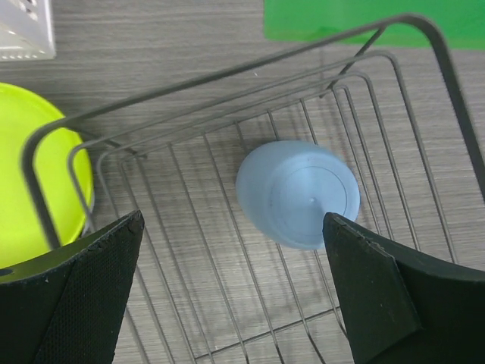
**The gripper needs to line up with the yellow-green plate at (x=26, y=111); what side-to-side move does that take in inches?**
7.0 inches left

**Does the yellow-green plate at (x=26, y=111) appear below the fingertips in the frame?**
no

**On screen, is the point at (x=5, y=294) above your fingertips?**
no

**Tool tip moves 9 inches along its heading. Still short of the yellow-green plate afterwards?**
no

